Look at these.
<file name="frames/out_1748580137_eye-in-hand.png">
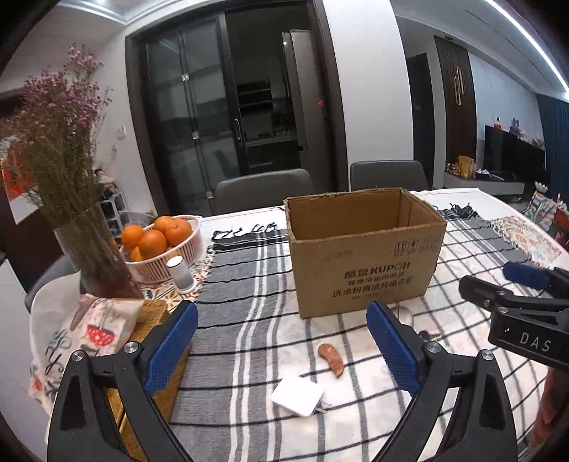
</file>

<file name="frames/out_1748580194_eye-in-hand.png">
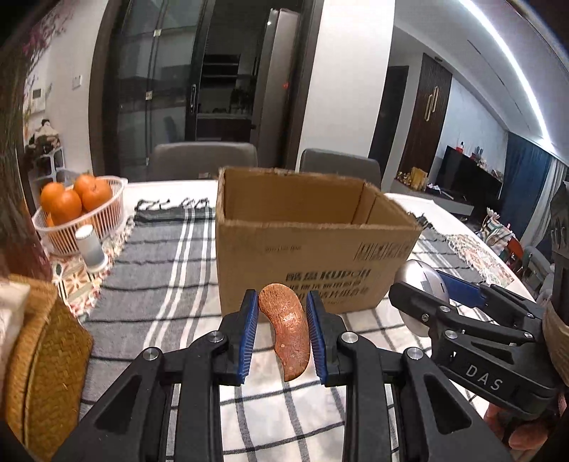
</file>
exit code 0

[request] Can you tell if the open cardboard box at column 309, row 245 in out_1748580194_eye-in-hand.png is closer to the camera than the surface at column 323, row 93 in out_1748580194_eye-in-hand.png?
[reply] yep
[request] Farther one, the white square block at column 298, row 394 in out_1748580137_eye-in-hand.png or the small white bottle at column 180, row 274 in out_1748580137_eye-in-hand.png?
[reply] the small white bottle
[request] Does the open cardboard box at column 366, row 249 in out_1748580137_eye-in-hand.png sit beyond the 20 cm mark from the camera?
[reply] yep
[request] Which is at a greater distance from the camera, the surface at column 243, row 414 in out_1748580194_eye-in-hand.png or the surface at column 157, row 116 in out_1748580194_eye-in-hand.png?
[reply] the surface at column 157, row 116 in out_1748580194_eye-in-hand.png
